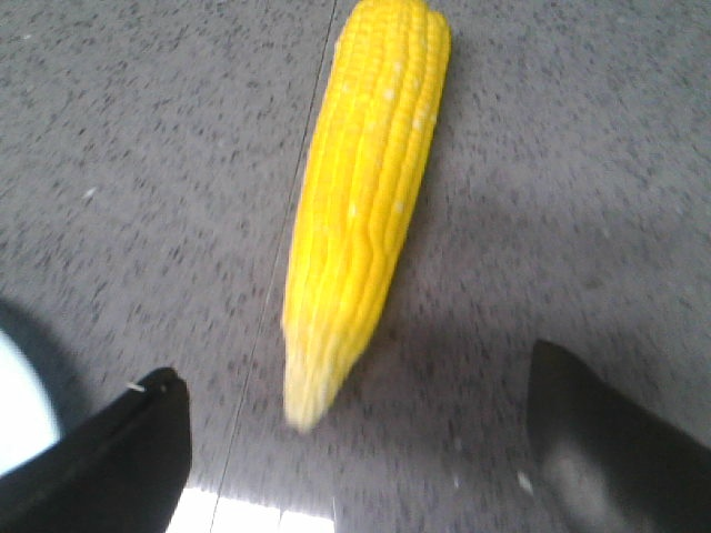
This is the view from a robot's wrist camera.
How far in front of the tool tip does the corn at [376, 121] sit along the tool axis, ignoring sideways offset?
I'd say 12.9 cm.
